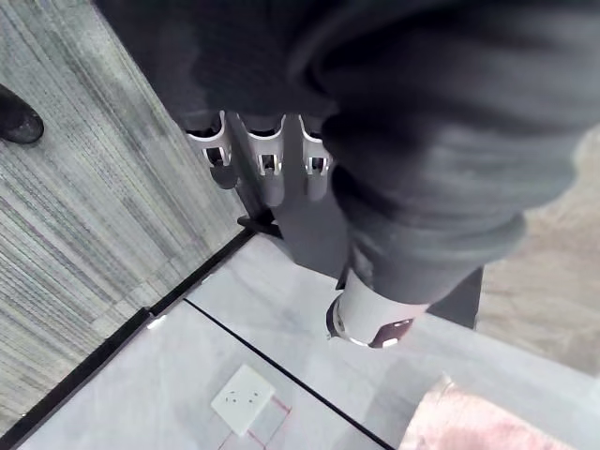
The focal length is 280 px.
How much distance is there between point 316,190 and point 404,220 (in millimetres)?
99

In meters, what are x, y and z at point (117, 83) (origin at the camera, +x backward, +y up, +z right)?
(-0.552, 0.291, -0.369)

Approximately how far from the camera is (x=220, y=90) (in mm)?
76

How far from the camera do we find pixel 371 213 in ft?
0.24

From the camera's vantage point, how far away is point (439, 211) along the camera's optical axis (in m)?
0.07

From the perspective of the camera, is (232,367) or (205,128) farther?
(232,367)

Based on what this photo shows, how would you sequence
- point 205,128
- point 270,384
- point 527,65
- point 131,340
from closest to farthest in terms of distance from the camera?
point 527,65, point 205,128, point 270,384, point 131,340

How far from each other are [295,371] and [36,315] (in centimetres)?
52.0

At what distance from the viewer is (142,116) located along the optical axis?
0.60m

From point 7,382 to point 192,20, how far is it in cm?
81.0

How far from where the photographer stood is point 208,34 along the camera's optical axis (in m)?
0.06

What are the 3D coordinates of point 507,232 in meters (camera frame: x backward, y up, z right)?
(-0.077, 0.000, 0.054)

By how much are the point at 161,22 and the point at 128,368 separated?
0.70 m

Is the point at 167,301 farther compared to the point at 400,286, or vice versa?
the point at 167,301

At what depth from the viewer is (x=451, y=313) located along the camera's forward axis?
1.527 ft

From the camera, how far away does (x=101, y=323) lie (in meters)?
0.64

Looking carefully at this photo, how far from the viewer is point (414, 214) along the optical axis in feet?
0.22

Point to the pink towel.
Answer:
[487, 422]
